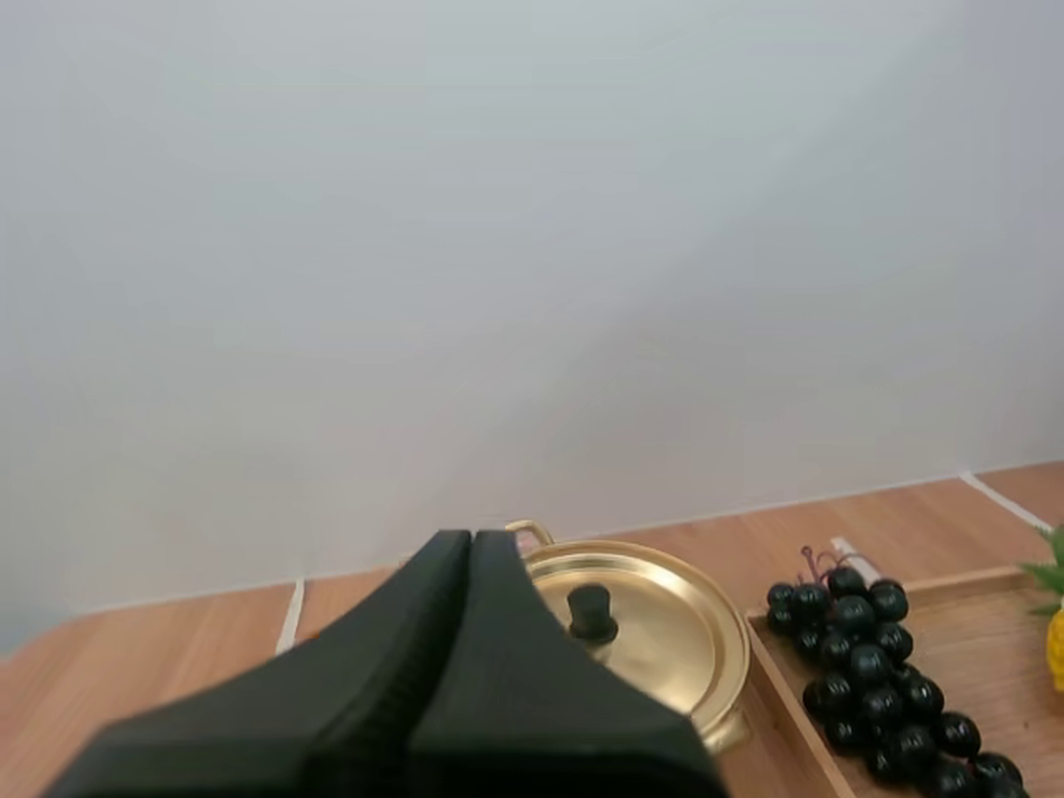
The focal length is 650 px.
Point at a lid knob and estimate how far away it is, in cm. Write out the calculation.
Location: (592, 627)
Edges: (591, 584), (594, 643)
Size in pixels = √((594 − 591)² + (643 − 584)²) = 59 px
Actual size ≈ 2.9 cm
Depth = focal length × actual size / size in pixels = 650 × 2.9 / 59 = 31.9 cm
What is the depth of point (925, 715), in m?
0.308
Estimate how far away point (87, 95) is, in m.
0.392
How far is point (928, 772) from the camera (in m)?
0.299
